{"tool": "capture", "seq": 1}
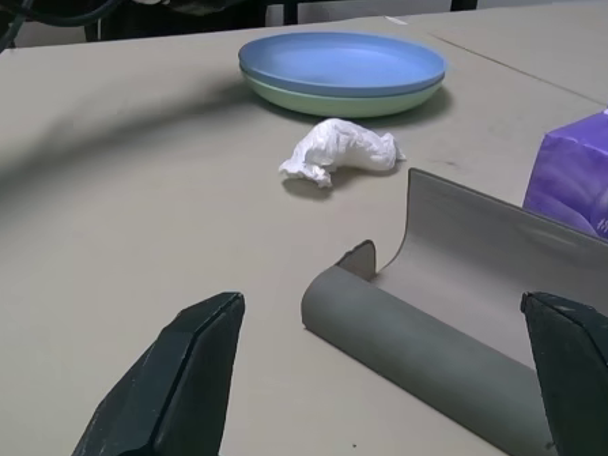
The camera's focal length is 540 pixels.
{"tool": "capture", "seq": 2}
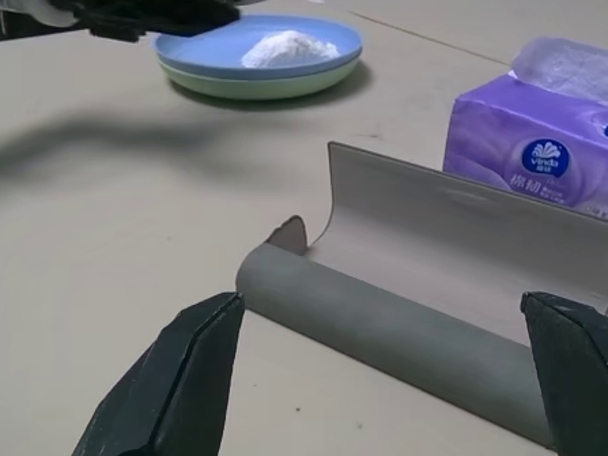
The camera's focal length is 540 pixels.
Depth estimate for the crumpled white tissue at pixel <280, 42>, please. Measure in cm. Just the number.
46

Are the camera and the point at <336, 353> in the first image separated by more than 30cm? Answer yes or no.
no

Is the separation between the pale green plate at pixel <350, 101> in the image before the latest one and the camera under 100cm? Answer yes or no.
yes

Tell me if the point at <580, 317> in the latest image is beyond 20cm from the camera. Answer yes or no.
no

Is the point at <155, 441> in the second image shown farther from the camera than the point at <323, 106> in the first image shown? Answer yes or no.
no

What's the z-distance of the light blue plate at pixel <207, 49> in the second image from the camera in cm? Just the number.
56

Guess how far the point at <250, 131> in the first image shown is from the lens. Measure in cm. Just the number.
44

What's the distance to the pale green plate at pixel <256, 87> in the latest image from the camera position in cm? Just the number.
45

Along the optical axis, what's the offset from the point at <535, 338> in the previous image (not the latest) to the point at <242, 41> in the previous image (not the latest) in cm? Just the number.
56

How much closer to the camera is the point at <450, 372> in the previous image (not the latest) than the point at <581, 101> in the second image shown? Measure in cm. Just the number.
10

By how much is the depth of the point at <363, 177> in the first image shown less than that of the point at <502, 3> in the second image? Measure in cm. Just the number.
43

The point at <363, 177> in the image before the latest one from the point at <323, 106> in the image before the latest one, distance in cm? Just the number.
10

